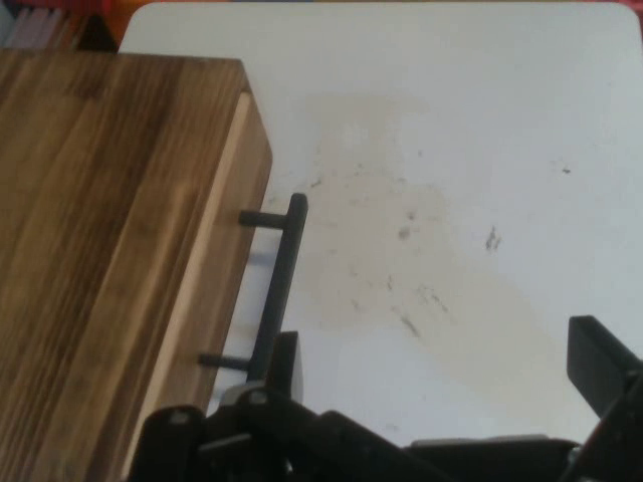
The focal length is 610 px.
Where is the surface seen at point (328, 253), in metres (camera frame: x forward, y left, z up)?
(0.571, -0.006, -0.013)

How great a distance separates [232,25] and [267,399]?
0.668 meters

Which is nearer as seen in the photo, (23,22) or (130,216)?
(130,216)

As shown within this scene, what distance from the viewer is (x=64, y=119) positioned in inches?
19.64

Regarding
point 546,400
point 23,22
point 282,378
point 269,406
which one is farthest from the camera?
point 23,22

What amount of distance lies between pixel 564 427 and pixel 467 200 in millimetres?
217

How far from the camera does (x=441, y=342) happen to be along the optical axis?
518 millimetres

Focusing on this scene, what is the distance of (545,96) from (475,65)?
80 millimetres

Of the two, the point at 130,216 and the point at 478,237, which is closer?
the point at 130,216

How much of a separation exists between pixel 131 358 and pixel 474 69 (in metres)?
0.462

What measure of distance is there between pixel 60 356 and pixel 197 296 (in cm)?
9.7

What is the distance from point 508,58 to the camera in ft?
2.148

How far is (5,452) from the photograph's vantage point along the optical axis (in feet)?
1.248

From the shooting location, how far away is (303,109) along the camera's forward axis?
653 mm

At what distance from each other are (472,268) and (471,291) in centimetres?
2.3

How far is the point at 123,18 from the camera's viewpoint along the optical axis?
34.59 inches

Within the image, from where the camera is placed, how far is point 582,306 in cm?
51.9

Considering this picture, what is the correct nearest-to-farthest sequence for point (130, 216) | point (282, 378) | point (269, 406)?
point (269, 406), point (282, 378), point (130, 216)

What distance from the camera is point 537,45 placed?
2.163 ft

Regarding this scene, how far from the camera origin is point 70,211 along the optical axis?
457 mm

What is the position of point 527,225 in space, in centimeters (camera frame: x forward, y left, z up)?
(56.2, -18.9, 1.4)

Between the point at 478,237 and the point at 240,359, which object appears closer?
the point at 240,359

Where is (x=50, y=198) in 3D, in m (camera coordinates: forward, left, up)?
(0.464, 0.205, 0.032)
